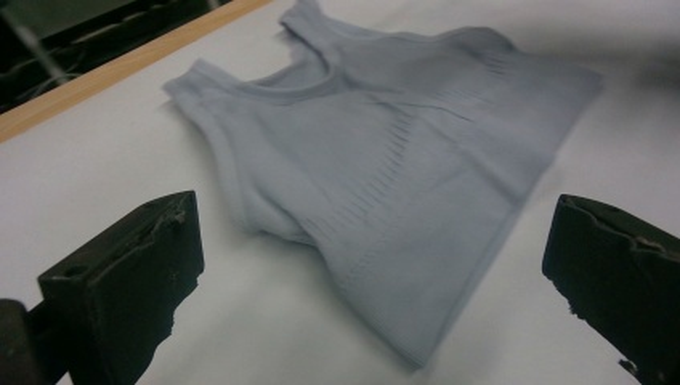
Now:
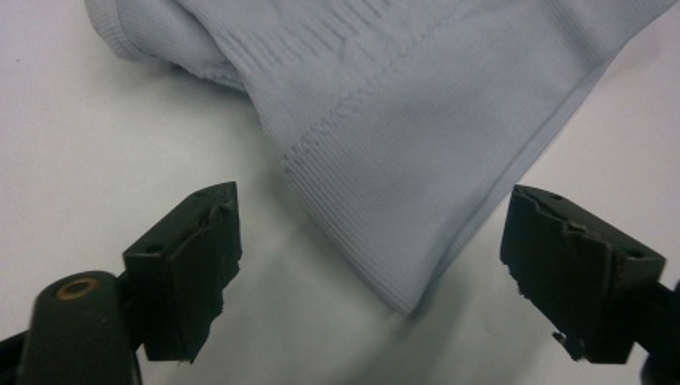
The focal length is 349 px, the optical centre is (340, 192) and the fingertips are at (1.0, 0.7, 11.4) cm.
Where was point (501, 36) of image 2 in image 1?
[455, 194]
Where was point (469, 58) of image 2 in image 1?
[437, 211]
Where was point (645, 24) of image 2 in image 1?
[540, 173]
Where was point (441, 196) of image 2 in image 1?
[434, 295]
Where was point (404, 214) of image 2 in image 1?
[413, 308]
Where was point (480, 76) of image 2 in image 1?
[446, 219]
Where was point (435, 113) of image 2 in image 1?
[423, 245]
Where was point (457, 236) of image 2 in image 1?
[448, 317]
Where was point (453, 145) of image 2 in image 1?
[436, 262]
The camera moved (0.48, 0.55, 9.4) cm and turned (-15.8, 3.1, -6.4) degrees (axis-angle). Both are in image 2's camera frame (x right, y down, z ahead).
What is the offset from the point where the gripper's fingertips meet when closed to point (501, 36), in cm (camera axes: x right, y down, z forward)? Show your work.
In image 1: (455, 194)
Lens distortion: small
Corrected for the turn = (455, 194) rotated by (15.8, -3.1, 6.4) degrees = (442, 109)
Parallax in y = 109 - 36 = 73 px
Pixels from centre = 109 - 192 = -83 px
Depth = (focal length * move down - pixels from centre * move ahead) / parallax = (349 * 0.55 - (-83) * 9.4) / 73 = (191.95 - (-780.2)) / 73 = 972.15 / 73 = 13.3 cm
Right of the camera = (x - centre x) * depth / focal length = (501 - 340) * 13.3 / 349 = 6.1 cm
Down from the camera = (y - centre y) * depth / focal length = (36 - 192) * 13.3 / 349 = -5.9 cm
From the fingertips = (right, down, depth) - fingertips = (6.1, -5.9, 13.3) - (1.0, 0.7, 11.4) = (5.1, -6.6, 1.9) cm
Between the fingers? no
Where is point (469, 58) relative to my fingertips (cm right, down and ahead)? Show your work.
In image 1: (437, 211)
Lens distortion: small
Corrected for the turn = (437, 211) rotated by (15.8, -3.1, 6.4) degrees = (421, 124)
Parallax in y = 124 - 58 = 66 px
Pixels from centre = 124 - 192 = -68 px
Depth = (focal length * move down - pixels from centre * move ahead) / parallax = (349 * 0.55 - (-68) * 9.4) / 66 = (191.95 - (-639.2)) / 66 = 831.15 / 66 = 12.6 cm
Right of the camera = (x - centre x) * depth / focal length = (469 - 340) * 12.6 / 349 = 4.7 cm
Down from the camera = (y - centre y) * depth / focal length = (58 - 192) * 12.6 / 349 = -4.8 cm
From the fingertips = (right, down, depth) - fingertips = (4.7, -4.8, 12.6) - (1.0, 0.7, 11.4) = (3.7, -5.5, 1.2) cm
Between the fingers? no
